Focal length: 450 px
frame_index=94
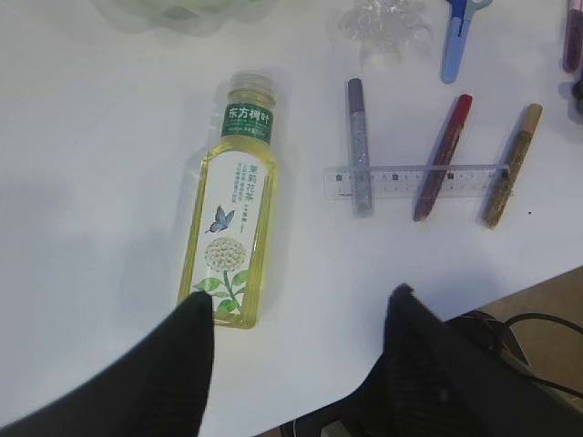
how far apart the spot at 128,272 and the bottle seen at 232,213 4.5 inches
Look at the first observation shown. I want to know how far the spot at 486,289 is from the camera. 15.5 inches
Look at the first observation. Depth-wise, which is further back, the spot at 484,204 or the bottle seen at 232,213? The spot at 484,204
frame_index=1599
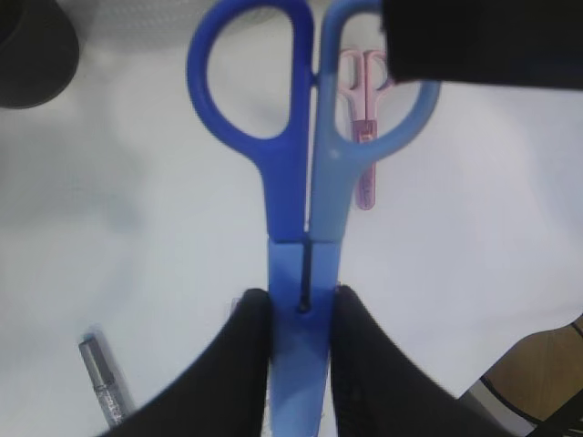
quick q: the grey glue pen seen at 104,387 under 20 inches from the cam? Yep
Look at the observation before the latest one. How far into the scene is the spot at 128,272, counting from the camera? 14.6 inches
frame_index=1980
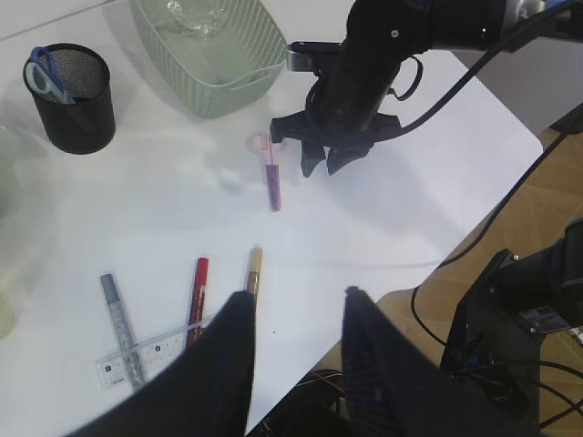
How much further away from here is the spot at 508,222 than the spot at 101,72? 50.1 inches
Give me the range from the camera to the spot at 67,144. 21.1 inches
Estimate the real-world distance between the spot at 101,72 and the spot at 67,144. 3.8 inches
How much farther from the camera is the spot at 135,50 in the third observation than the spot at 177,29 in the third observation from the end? 8.6 inches
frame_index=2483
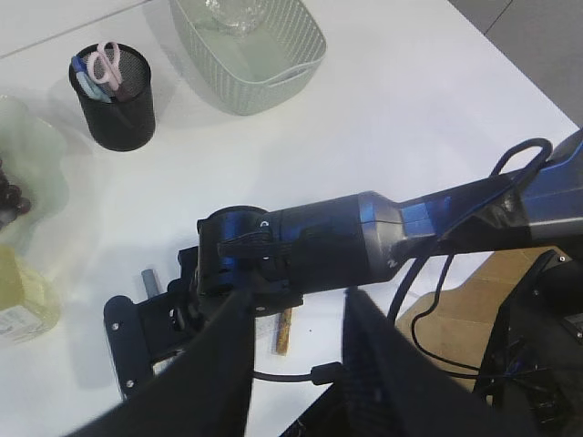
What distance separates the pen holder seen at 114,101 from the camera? 20.1 inches
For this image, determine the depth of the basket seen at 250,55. 26.4 inches
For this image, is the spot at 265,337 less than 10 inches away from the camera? Nope
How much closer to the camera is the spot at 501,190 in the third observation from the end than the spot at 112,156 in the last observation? 7.3 inches
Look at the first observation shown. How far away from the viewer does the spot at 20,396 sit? 13.6 inches
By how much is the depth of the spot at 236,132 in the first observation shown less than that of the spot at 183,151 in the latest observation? 9.3 inches
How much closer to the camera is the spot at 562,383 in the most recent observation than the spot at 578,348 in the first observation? 26.2 inches
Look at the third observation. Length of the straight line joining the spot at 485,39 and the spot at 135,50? 19.2 inches
